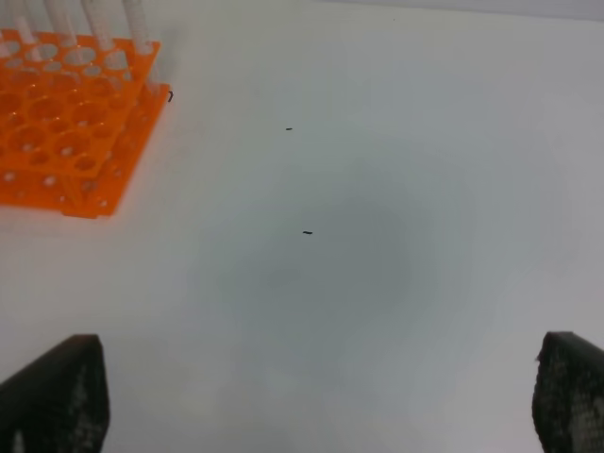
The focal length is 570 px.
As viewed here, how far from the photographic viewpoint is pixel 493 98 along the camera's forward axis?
1.888ft

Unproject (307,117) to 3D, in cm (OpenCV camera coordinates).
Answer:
(0.8, -11.2, 56.9)

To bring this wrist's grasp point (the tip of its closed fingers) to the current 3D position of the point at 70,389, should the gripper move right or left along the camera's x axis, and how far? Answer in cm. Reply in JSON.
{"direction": "left", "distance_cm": 4.5}

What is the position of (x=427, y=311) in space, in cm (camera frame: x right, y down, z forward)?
(9.5, 6.1, 42.4)

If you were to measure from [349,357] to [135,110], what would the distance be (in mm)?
305

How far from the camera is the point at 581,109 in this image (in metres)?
0.56

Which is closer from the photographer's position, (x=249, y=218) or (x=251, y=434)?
(x=251, y=434)

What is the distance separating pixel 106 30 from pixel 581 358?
1.655 ft

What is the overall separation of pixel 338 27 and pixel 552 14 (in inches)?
9.73

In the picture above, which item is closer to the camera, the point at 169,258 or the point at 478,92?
the point at 169,258

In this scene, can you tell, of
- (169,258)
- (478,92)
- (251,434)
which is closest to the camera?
(251,434)

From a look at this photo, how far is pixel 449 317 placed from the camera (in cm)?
42.0

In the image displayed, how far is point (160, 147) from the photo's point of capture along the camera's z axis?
549 millimetres

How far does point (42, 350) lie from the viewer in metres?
0.42

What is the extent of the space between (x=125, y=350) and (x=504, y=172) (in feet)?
1.16

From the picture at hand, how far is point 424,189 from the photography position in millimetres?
502

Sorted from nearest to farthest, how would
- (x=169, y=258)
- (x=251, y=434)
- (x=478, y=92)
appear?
(x=251, y=434), (x=169, y=258), (x=478, y=92)

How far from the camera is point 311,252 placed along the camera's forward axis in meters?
0.46

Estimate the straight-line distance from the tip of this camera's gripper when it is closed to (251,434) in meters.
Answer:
0.28

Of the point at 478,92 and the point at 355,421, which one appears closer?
the point at 355,421

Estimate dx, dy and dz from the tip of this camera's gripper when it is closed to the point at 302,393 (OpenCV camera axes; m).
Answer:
(-0.003, 0.080, 0.268)

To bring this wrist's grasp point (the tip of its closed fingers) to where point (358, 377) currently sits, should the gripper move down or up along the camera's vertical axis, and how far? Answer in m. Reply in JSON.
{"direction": "down", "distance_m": 0.072}

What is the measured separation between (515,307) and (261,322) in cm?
18.8

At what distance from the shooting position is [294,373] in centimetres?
39.7

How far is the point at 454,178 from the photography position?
50.8 cm

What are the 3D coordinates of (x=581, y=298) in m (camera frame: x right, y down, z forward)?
(0.209, 0.051, 0.426)

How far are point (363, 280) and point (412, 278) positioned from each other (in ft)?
0.12
